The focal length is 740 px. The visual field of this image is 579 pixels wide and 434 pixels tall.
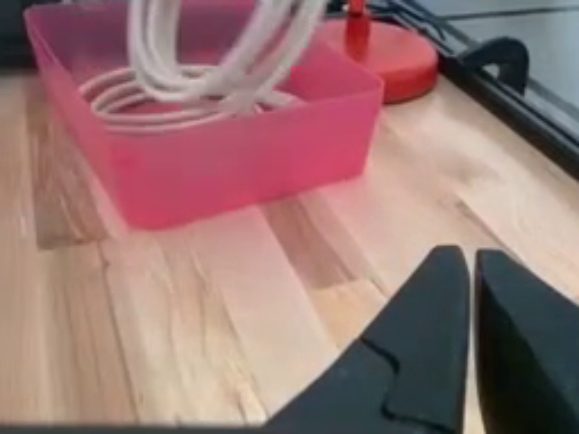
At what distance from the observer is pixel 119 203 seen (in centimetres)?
44.4

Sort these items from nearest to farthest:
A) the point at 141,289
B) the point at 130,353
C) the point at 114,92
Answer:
the point at 130,353
the point at 141,289
the point at 114,92

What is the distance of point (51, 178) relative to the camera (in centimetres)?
50.3

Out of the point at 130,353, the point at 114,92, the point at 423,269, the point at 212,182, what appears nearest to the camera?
the point at 423,269

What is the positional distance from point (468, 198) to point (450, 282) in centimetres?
40.3

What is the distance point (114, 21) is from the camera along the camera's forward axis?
24.58 inches

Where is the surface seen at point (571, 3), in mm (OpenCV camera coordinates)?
(1518, -1149, 3740)

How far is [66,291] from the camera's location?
0.406 meters

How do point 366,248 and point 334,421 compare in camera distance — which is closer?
point 334,421

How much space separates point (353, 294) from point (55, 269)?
0.524ft

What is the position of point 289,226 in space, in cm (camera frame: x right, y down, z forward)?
(0.2, 0.5, 45.5)

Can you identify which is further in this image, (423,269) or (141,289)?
(141,289)

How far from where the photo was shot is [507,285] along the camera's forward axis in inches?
3.44

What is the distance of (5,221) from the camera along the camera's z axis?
46.3 centimetres

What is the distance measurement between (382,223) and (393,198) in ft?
0.099

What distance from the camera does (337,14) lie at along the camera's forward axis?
2.479ft

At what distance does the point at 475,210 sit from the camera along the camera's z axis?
468 millimetres

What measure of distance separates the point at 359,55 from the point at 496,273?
1.843ft

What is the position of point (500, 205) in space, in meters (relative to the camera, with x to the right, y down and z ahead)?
(0.139, -0.007, 0.473)

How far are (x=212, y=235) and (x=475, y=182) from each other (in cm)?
18.1

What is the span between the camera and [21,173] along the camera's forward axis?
50.9cm

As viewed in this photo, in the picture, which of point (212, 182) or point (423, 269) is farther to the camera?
point (212, 182)
